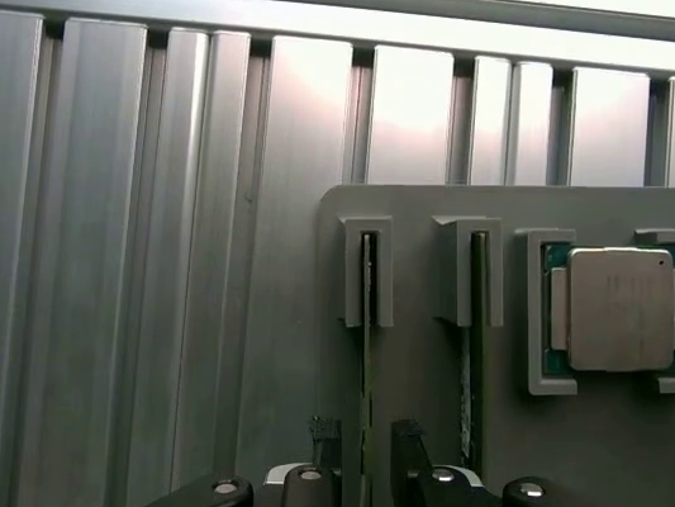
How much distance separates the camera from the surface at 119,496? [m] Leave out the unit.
0.187
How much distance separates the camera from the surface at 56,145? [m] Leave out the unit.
0.188
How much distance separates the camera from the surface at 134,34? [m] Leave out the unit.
0.190
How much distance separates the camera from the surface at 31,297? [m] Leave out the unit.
0.187
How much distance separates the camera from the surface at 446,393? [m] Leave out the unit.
0.183
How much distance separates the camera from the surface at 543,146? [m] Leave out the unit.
0.194
